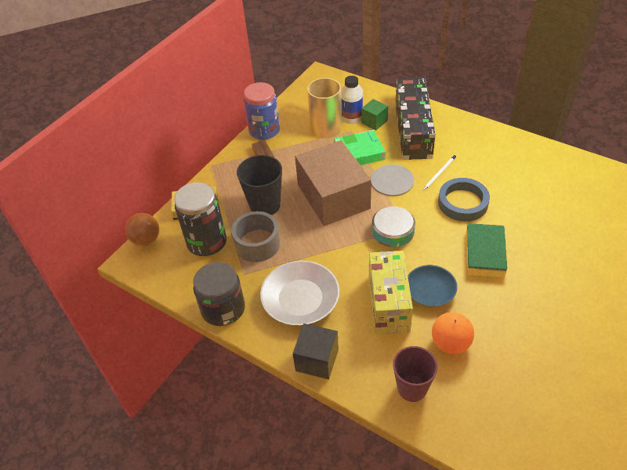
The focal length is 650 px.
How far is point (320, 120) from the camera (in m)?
1.463
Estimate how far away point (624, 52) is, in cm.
319.0
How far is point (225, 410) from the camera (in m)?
2.067
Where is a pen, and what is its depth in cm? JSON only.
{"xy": [440, 172], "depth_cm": 139.9}
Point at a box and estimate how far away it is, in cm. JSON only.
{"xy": [414, 119], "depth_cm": 141.7}
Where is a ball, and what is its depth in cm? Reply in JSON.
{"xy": [142, 229], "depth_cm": 126.9}
